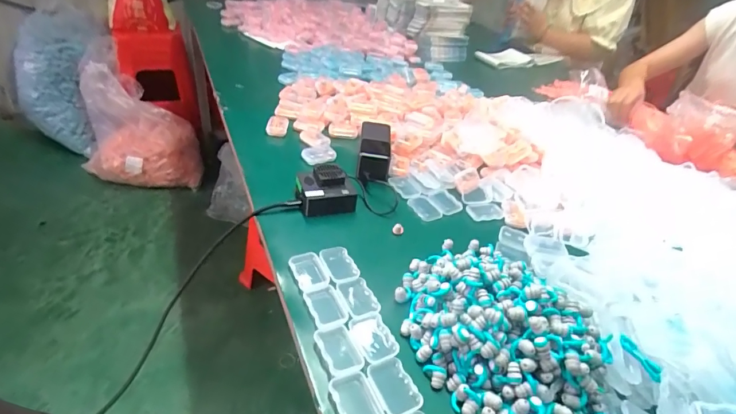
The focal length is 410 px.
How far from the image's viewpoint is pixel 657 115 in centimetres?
102.8

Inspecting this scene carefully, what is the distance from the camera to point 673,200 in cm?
63.8

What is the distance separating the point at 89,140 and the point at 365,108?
1.826 metres

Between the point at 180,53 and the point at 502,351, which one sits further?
the point at 180,53

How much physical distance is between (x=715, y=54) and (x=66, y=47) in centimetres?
244.3

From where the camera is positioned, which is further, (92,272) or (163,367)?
(92,272)

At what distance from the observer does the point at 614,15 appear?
1.291m

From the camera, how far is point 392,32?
1.287 meters

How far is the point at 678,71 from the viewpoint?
3.619 feet

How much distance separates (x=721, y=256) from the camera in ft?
1.743

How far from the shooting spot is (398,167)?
709 mm

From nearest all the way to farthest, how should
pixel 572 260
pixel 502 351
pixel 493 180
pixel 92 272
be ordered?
pixel 502 351, pixel 572 260, pixel 493 180, pixel 92 272

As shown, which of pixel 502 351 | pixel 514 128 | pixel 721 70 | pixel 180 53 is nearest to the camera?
pixel 502 351

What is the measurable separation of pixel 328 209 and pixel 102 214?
147.3cm

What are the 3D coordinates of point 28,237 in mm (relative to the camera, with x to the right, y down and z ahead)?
(-1298, 117, 1573)

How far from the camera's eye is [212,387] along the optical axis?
3.554ft

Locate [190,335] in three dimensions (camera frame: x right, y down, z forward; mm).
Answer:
(-534, 386, 1233)

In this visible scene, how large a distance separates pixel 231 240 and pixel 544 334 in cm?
151.7

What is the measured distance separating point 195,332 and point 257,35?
0.958m

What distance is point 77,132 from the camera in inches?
80.00

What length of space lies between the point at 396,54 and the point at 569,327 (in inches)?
38.70

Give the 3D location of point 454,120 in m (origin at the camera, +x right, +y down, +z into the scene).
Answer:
(0.177, -0.178, 0.841)

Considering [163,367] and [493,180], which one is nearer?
[493,180]
